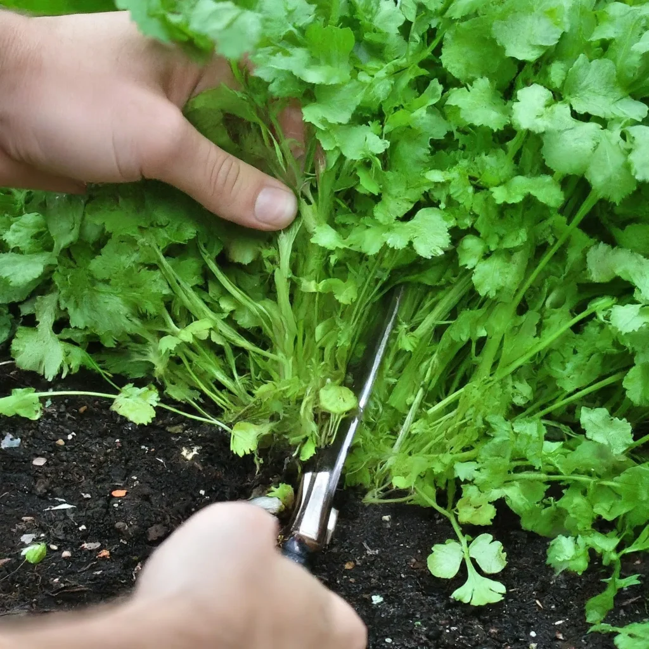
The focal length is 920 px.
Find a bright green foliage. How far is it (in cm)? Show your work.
Position in the image: (475, 580)
Edge pixels: (435, 545), (506, 591)
Span in the image = √((506 - 435)² + (591 - 545)²) = 85 px
True span ≈ 3.6 cm
Distance = focal length · true span / span in the image = 920 · 3.6 / 85 = 39.0 cm
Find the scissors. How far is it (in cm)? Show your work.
Position in the image: (331, 465)
Edge pixels: (294, 561), (403, 288)
Span in the image = √((403 - 294)² + (561 - 288)²) = 294 px
True span ≈ 13.5 cm
Distance = focal length · true span / span in the image = 920 · 13.5 / 294 = 42.2 cm
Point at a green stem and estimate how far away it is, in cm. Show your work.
Position in the image: (550, 340)
Edge pixels: (493, 378), (611, 299)
Span in the image = √((611 - 493)² + (378 - 299)²) = 142 px
True span ≈ 6.3 cm
Distance = focal length · true span / span in the image = 920 · 6.3 / 142 = 40.8 cm
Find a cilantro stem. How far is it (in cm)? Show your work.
Position in the image: (115, 396)
Edge pixels: (33, 394), (231, 431)
Span in the image = √((231 - 33)² + (431 - 394)²) = 201 px
True span ≈ 9.7 cm
Distance = focal length · true span / span in the image = 920 · 9.7 / 201 = 44.4 cm
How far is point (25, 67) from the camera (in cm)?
40.9
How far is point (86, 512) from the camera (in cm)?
41.2
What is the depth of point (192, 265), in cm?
43.7
